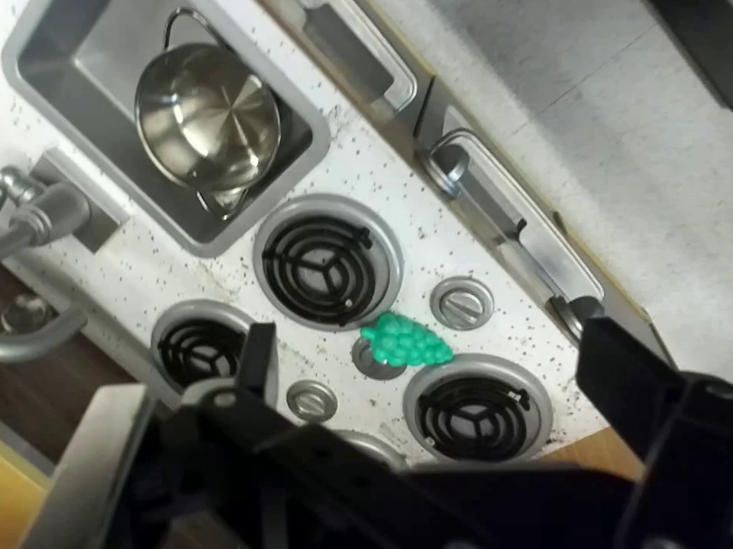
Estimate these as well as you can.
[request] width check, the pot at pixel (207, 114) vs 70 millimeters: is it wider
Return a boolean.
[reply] true
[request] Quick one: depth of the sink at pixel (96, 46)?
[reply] about 51.8 centimeters
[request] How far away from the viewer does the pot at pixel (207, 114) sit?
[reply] about 48.1 centimeters
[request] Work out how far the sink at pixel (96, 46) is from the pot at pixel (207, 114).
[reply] about 13.8 centimeters
